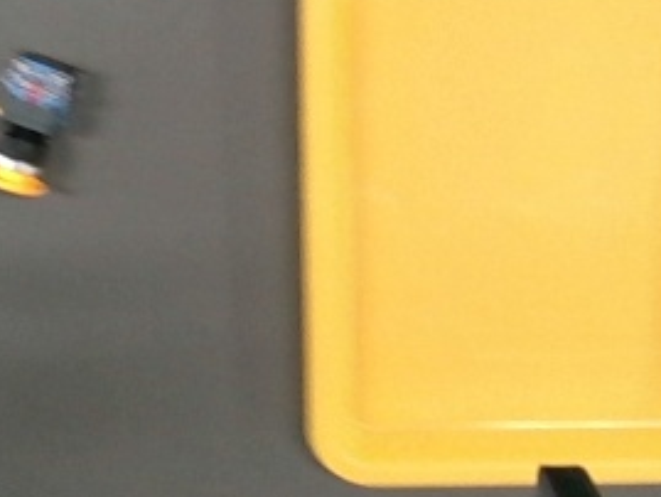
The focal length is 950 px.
Give me the depth of pixel [657, 466]. Answer in metres. Just the number.
=> 0.600
what is distance of pixel [369, 205] to the camera
Answer in metres. Just the number.
=> 0.575
How far does the camera sit from pixel [192, 316]? Answer in metres. Just the number.
=> 0.598
